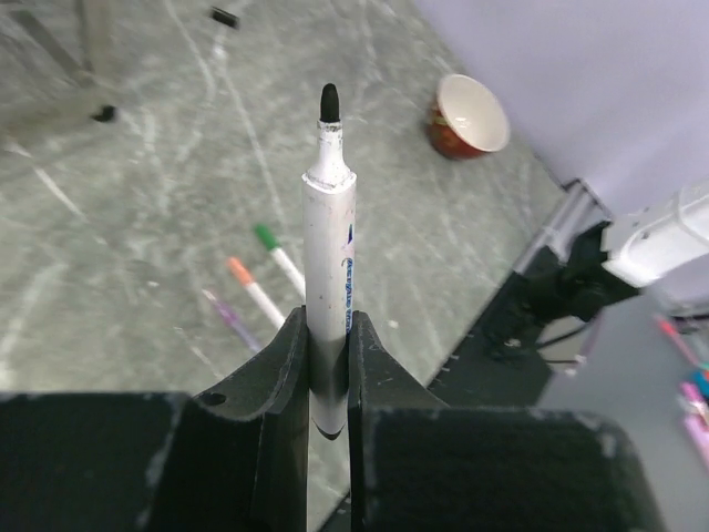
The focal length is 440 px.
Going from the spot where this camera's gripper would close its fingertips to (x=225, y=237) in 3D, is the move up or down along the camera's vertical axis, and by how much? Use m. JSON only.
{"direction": "up", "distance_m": 0.048}

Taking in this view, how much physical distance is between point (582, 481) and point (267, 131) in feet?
1.626

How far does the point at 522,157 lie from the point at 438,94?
0.733 feet

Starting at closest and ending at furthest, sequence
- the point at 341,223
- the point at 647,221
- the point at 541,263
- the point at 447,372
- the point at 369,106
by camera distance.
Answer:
the point at 341,223
the point at 647,221
the point at 447,372
the point at 369,106
the point at 541,263

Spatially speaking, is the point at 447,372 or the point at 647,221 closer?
the point at 647,221

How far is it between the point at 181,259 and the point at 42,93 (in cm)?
19.3

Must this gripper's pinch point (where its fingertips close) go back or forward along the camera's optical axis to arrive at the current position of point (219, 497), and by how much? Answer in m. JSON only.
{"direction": "back", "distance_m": 0.098}

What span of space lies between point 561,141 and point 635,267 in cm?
37.2

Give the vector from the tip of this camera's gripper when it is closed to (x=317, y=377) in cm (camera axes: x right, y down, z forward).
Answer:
(-0.4, 1.4, -2.3)

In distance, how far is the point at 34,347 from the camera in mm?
323

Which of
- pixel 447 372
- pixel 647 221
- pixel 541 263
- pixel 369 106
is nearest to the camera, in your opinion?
pixel 647 221

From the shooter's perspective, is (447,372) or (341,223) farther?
(447,372)

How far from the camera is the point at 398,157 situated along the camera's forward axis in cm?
56.3

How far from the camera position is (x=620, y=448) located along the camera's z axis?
0.107 feet

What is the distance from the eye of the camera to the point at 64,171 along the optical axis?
373 millimetres

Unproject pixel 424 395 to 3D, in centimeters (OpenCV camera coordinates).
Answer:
(1.3, 2.3, 8.0)

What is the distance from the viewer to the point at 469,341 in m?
0.515

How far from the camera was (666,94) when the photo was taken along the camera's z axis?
1.968 ft

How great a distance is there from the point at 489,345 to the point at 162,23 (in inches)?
20.49

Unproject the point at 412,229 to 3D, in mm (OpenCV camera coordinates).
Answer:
(73, -48, 534)

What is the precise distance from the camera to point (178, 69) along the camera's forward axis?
0.457 m

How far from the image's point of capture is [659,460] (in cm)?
60.3

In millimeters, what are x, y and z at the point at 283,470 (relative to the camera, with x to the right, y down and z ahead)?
(-13, 38, 81)

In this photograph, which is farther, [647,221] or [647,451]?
[647,451]

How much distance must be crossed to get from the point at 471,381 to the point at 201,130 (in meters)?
0.403

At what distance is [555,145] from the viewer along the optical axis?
2.406ft

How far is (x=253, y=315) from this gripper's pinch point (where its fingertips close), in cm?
27.4
